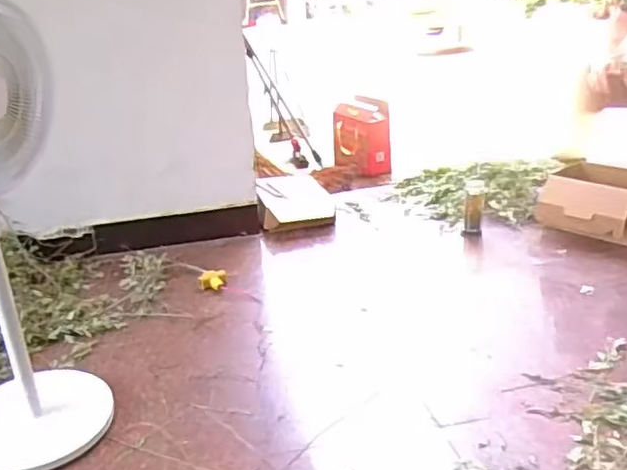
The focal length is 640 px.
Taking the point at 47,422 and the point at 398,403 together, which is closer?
the point at 47,422

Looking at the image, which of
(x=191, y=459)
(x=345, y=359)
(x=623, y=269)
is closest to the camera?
(x=191, y=459)

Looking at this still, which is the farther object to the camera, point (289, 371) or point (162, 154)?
point (162, 154)

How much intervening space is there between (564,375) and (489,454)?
31.7cm

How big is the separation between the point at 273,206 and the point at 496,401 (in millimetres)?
1153

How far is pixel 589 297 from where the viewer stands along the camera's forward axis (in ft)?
5.88

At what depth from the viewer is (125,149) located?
2.17 metres

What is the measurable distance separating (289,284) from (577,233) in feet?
2.94

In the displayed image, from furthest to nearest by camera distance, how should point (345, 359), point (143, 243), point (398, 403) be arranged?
point (143, 243), point (345, 359), point (398, 403)

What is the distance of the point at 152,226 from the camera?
7.292 ft

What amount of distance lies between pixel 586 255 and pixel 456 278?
1.234 ft

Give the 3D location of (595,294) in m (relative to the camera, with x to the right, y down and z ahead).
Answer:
(0.747, 0.162, 1.805)

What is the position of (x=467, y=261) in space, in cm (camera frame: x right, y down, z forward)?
(49.5, 8.8, 215.2)

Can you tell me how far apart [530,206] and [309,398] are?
4.013 feet

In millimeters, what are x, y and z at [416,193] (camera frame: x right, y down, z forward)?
(383, -155, 2490)

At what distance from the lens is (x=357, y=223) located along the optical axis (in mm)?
2350

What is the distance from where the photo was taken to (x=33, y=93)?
3.825ft

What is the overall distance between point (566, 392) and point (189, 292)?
1049 millimetres

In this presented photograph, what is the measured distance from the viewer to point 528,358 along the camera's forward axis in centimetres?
153.6

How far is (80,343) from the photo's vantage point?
1639 millimetres

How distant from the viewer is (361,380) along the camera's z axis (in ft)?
4.90

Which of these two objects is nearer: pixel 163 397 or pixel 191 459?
pixel 191 459

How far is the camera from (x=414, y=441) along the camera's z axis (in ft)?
4.29
